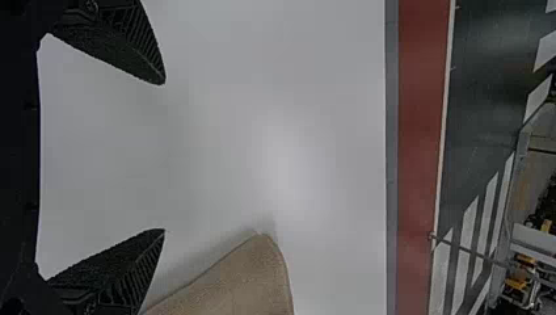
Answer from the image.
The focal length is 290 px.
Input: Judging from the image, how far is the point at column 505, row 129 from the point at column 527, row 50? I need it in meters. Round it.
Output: 1.2
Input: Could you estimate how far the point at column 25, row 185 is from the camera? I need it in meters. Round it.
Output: 0.1
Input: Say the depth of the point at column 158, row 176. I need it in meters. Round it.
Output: 0.3
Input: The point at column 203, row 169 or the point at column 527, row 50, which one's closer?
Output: point at column 203, row 169
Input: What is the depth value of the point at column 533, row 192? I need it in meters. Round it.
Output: 6.8
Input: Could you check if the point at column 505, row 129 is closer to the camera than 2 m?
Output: Nope.
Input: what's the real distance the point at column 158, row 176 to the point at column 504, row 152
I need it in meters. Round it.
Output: 5.8
